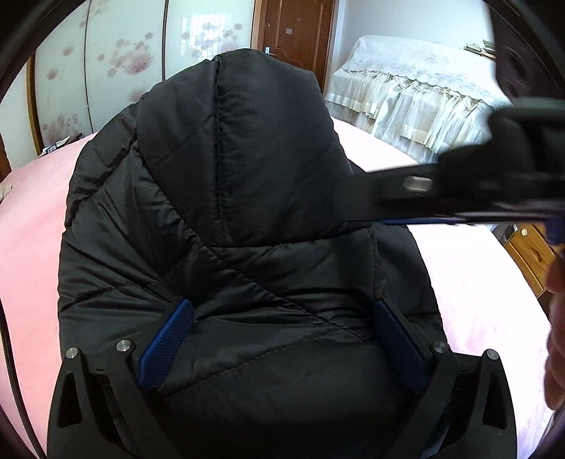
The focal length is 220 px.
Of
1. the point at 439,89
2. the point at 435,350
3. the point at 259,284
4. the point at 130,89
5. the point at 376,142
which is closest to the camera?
the point at 435,350

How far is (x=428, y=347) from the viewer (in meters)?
0.06

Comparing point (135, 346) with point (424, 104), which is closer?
point (135, 346)

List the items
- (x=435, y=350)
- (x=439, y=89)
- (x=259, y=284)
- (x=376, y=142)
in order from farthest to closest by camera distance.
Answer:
(x=439, y=89)
(x=376, y=142)
(x=259, y=284)
(x=435, y=350)

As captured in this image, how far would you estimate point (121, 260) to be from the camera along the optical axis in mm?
122

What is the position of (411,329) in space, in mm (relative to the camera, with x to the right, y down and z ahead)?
(55, 38, 74)

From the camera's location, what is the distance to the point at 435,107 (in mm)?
851

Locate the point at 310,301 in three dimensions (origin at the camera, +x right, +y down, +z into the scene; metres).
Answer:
(0.015, 0.031, 0.107)

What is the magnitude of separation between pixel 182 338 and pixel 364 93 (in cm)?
183.9

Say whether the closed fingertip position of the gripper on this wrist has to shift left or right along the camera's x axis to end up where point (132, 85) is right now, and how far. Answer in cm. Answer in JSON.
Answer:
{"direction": "left", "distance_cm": 116.2}

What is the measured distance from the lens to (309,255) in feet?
0.36

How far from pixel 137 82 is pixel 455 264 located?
81.27 inches

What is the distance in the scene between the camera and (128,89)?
1.07 meters

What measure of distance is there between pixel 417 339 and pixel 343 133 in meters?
0.74

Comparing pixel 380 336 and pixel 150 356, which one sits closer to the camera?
pixel 150 356

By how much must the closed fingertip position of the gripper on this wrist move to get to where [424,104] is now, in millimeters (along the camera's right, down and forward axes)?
(870, -858, 784)

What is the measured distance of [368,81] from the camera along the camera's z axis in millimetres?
1260

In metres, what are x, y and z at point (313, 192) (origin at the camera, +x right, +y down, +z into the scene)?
(0.017, -0.025, 0.111)

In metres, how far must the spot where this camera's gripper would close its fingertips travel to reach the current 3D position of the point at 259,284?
0.02

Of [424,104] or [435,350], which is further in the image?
[424,104]

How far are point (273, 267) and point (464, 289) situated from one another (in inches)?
11.95

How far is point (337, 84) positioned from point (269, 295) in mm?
2097

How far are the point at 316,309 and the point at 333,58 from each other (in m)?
2.94

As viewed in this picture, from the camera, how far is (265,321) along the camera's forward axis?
0.11 metres

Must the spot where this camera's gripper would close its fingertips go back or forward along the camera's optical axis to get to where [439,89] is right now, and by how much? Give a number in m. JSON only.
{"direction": "forward", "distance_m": 0.697}

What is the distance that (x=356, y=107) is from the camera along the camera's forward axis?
144.1cm

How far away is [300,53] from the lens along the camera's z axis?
181.8cm
